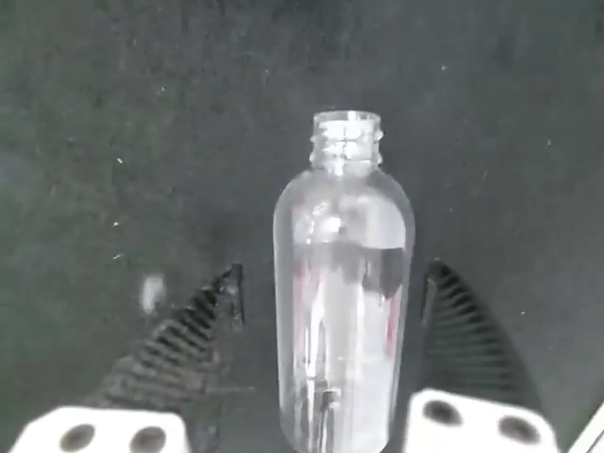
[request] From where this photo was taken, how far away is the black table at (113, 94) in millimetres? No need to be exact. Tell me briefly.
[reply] About 126 mm from the camera.
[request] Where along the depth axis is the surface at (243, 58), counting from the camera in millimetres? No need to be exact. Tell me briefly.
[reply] It's about 127 mm away.
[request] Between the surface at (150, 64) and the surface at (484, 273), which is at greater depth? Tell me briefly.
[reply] The surface at (484, 273), I'd say.
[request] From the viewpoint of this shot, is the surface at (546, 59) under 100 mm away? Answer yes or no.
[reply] No
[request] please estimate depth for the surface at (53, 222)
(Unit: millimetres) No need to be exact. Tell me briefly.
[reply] Approximately 138 mm.
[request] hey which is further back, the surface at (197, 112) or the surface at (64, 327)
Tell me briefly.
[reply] The surface at (64, 327).
